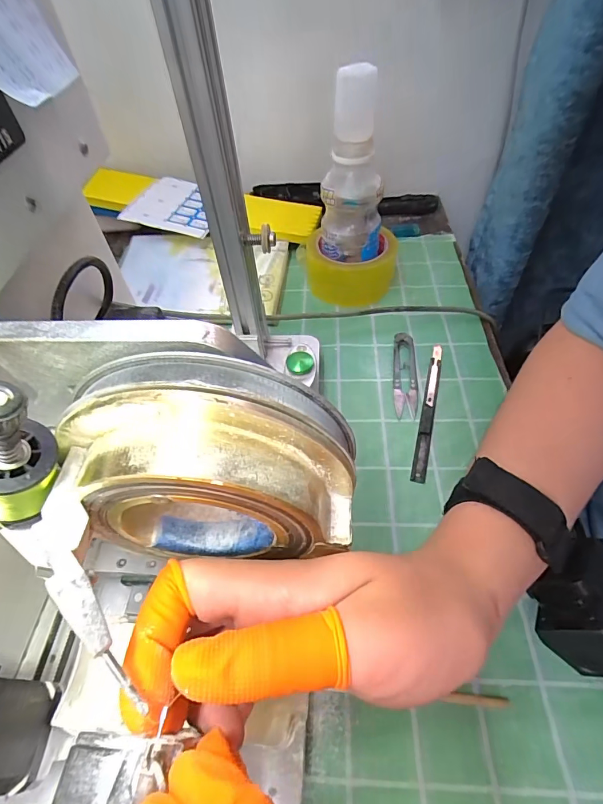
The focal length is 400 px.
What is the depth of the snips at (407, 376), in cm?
39.2
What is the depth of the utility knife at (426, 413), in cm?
36.3
